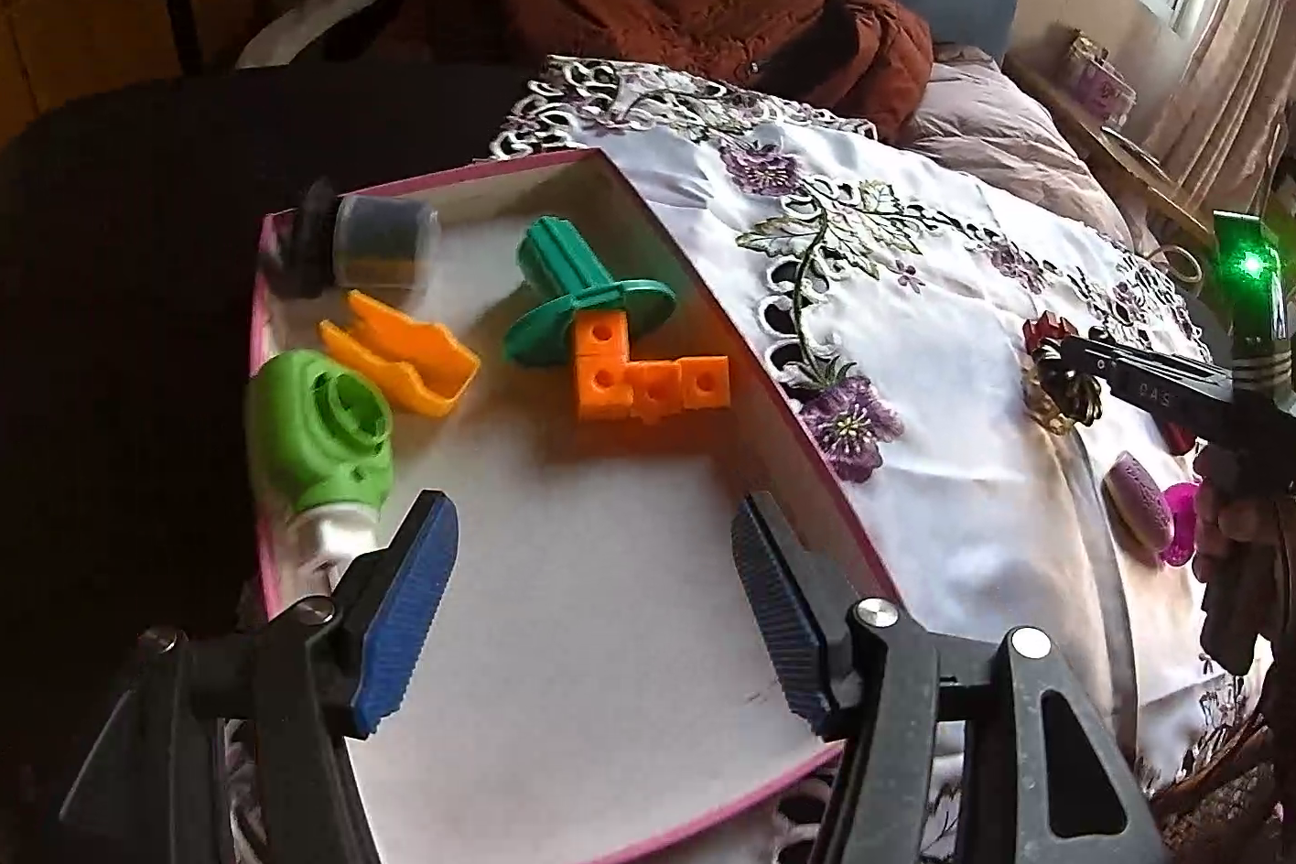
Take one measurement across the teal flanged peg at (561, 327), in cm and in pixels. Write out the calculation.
True size ≈ 5.0 cm
Edges: (536, 366), (603, 264)
Apparent size = √((603 − 536)² + (366 − 264)²) = 122 px
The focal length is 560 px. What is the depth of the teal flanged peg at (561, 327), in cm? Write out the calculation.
Depth = focal length × true size ÷ apparent size = 560 × 5.0 ÷ 122 = 23.0 cm
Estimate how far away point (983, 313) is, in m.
0.312
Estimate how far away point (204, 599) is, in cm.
15.8
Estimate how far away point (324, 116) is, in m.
0.366
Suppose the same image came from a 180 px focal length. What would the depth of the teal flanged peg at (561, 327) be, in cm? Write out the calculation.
Depth = focal length × true size ÷ apparent size = 180 × 5.0 ÷ 122 = 7.4 cm
